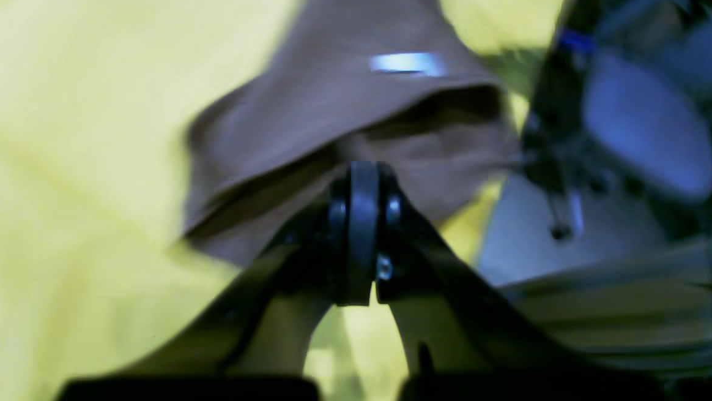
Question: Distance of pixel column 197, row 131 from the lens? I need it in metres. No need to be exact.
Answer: 0.21 metres

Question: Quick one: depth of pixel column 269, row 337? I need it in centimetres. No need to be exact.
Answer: 6 centimetres

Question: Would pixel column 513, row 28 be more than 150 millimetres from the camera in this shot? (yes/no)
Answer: yes

